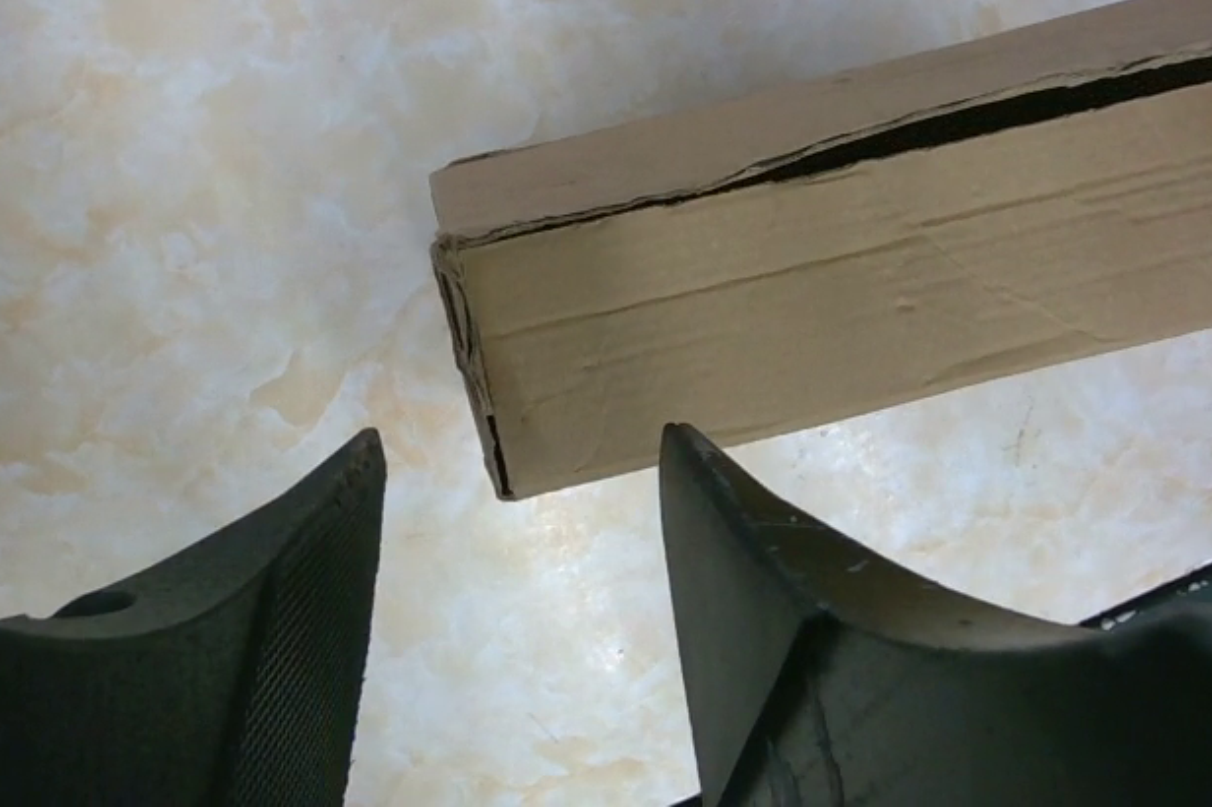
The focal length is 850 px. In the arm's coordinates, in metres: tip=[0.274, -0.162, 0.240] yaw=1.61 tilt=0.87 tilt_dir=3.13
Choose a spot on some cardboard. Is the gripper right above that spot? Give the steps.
Cardboard: pixel (1031, 197)
Spot straight below the gripper: (516, 421)
Error right in the image ≈ 0.121 m
Error up in the image ≈ 0.051 m
Image right, in the arm's axes = (cos(yaw), sin(yaw)) = (cos(1.61), sin(1.61)) = (-0.039, 0.999)
Image up, in the arm's axes = (-sin(yaw), cos(yaw)) = (-0.999, -0.039)
Move = error right * image right + error up * image up = 0.121 * (-0.039, 0.999) + 0.051 * (-0.999, -0.039) = (-0.056, 0.119) m
Goal = tip + move = (0.274, -0.162) + (-0.056, 0.119) = (0.218, -0.043) m
Length of the move = sqrt((-0.056)^2 + 0.119^2) = 0.132 m
Lined up (within 0.02 m)? 0.132 >= 0.02, so no
